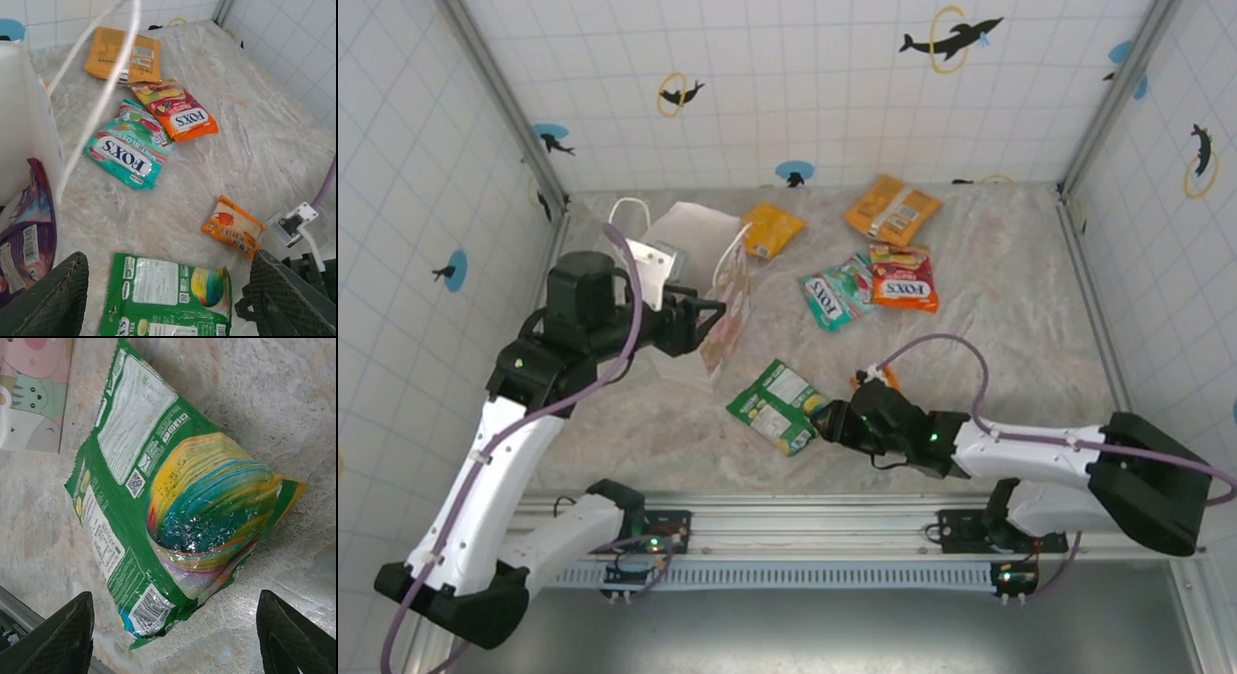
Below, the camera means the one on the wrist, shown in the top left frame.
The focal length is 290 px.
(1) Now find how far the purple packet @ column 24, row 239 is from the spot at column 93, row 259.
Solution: ~5.3 inches
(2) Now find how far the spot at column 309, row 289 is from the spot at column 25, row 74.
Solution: ~9.6 inches
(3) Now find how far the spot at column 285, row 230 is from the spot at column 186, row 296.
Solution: ~6.0 inches
